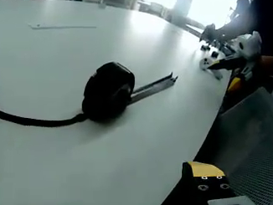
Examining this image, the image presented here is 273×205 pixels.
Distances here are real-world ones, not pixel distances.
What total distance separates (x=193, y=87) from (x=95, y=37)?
37.9 centimetres

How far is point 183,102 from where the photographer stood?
1.460 ft

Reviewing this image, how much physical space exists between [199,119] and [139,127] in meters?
0.174

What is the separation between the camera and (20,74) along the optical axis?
0.933 ft

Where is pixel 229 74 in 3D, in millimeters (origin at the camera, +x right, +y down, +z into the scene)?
(555, -136, 944)

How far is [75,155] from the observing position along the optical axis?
21.4 centimetres

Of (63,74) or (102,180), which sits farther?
(63,74)

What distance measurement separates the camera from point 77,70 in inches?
14.66

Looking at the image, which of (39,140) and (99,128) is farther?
(99,128)

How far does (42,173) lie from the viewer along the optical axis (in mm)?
174

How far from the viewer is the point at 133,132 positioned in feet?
0.962

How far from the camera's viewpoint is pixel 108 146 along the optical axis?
249 mm

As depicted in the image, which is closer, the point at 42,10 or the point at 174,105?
the point at 174,105

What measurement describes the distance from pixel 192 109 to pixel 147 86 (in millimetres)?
127

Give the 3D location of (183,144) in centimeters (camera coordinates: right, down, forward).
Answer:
(9.0, 7.7, 31.9)

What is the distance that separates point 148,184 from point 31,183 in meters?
0.147

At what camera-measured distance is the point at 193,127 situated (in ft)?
1.225

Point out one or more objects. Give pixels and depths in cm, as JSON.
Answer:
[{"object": "tape measure", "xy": [108, 90], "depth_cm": 25.3}]
